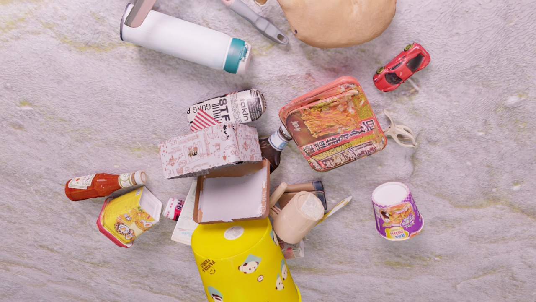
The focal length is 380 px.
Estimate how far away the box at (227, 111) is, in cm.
78.3
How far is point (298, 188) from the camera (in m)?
0.92
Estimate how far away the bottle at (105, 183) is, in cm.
93.5
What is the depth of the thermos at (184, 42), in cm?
68.3
